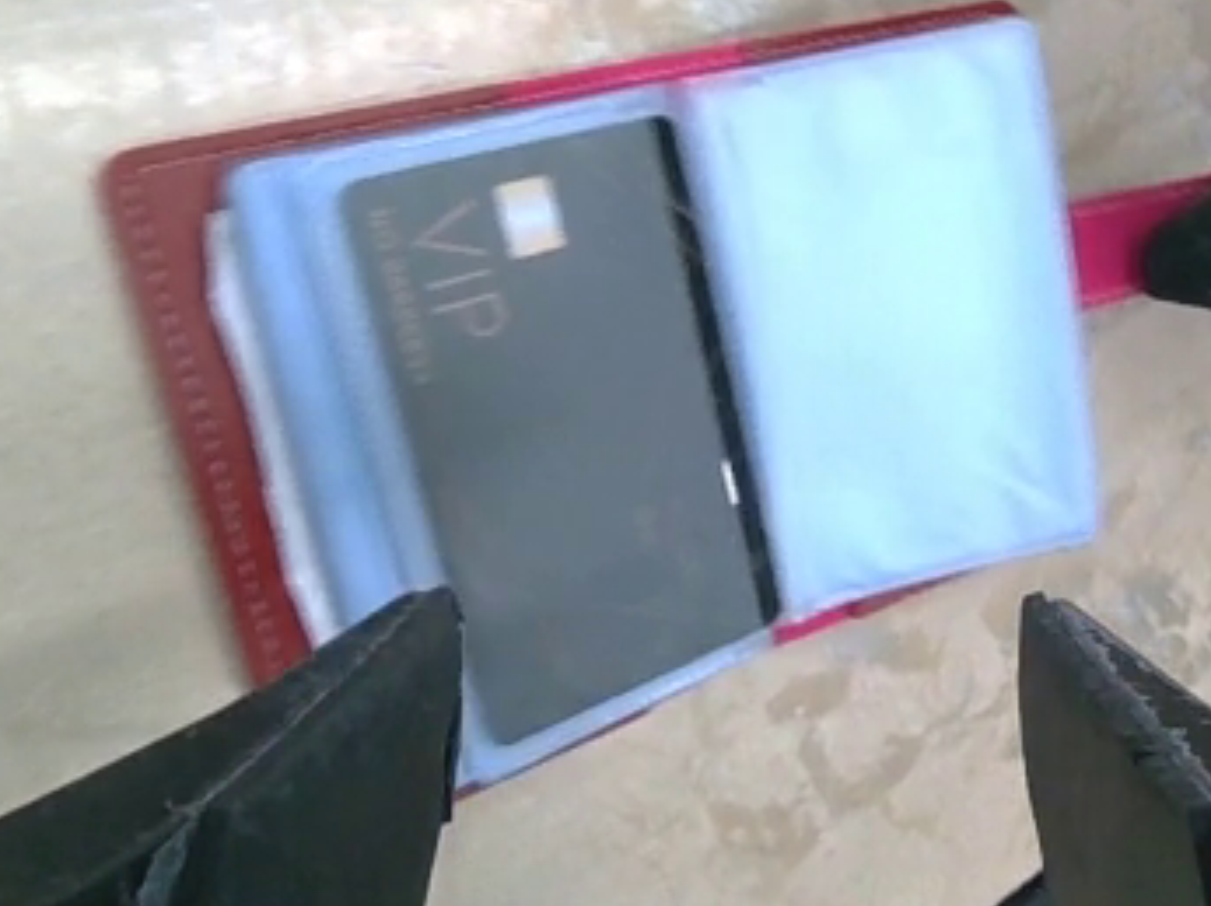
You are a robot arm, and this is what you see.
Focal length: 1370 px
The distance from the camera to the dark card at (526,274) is 7.8 inches.
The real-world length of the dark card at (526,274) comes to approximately 3.3 inches.
